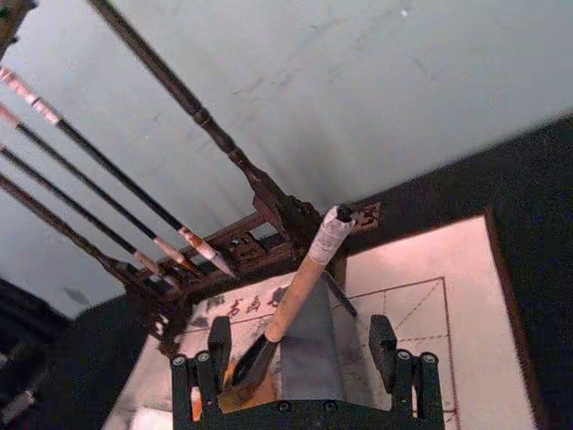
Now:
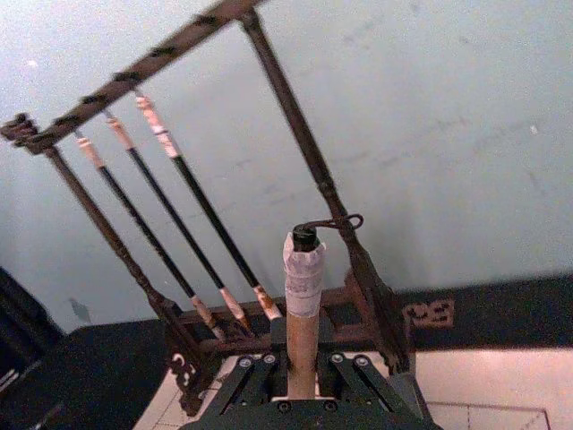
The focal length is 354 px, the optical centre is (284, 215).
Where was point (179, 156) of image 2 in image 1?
[61, 120]
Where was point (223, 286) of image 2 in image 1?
[155, 236]
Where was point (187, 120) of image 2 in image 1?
[91, 86]
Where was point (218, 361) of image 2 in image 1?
[190, 307]
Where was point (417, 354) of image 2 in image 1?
[348, 258]
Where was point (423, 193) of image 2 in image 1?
[326, 104]
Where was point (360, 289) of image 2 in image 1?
[269, 209]
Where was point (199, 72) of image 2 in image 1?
[80, 33]
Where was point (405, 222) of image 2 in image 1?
[319, 138]
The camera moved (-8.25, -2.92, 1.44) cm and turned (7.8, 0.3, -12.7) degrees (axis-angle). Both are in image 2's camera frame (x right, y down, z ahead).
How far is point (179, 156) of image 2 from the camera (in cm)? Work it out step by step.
Same point in image 1: (61, 120)
Lens distortion: small
Corrected for the turn = (61, 120) rotated by (-7.8, -0.3, 12.7) degrees = (87, 125)
Shift in x = 87 - 179 = -92 px
Pixels from centre = 87 - 284 = -197 px
Depth = (focal length * move right - pixels from centre * move ahead) / shift = (354 * (-8.25) - (-197) * 1.44) / (-92) = (-2920.5 - (-283.68)) / (-92) = -2636.82 / (-92) = 28.7 cm
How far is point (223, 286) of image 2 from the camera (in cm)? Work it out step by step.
Same point in image 1: (155, 236)
Lens distortion: small
Corrected for the turn = (155, 236) rotated by (-7.8, -0.3, 12.7) degrees = (145, 255)
Shift in x = 145 - 223 = -78 px
Pixels from centre = 145 - 284 = -139 px
Depth = (focal length * move right - pixels from centre * move ahead) / shift = (354 * (-8.25) - (-139) * 1.44) / (-78) = (-2920.5 - (-200.16)) / (-78) = -2720.34 / (-78) = 34.9 cm
